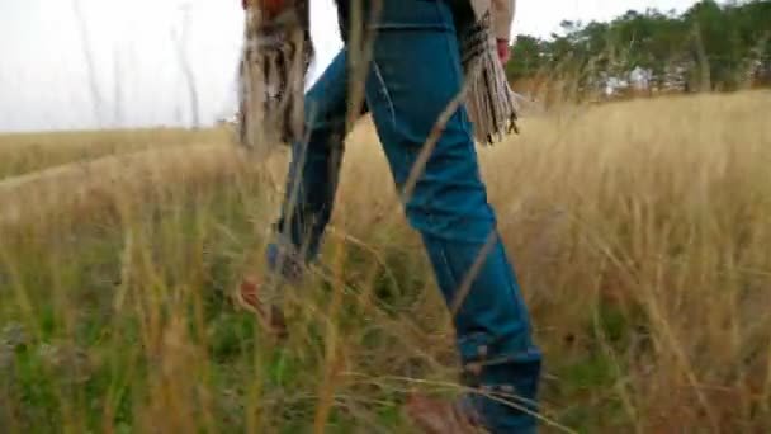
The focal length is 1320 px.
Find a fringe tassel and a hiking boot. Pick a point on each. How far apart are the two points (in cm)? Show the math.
Fringe tassel: pixel (487, 85), depth ≈ 257.8 cm
Hiking boot: pixel (261, 307), depth ≈ 264.2 cm
Offset across the image ≈ 62.7 cm
Depth offset = 264.2 - 257.8 = 6.4 cm
Distance = √(offset across the image² + depth offset²) = √(62.7² + 6.4²) = 63.0 cm
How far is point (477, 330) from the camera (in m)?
2.344
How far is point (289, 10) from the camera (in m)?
2.392
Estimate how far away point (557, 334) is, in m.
2.989
